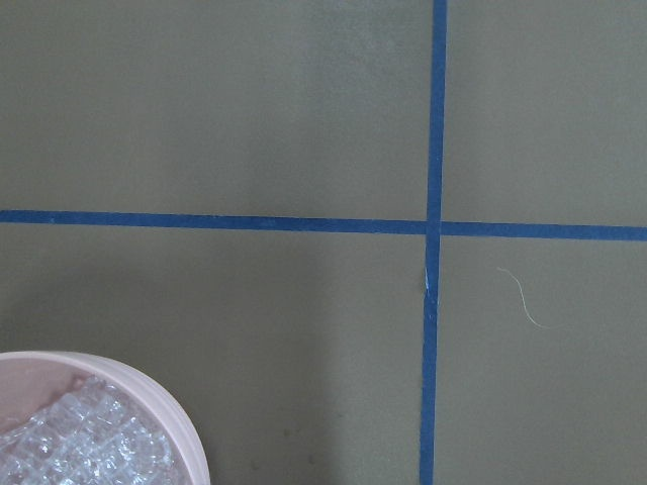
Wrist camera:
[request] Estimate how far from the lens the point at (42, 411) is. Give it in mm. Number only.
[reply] 335
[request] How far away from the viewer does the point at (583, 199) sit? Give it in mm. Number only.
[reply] 340
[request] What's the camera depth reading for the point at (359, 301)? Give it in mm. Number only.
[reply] 347
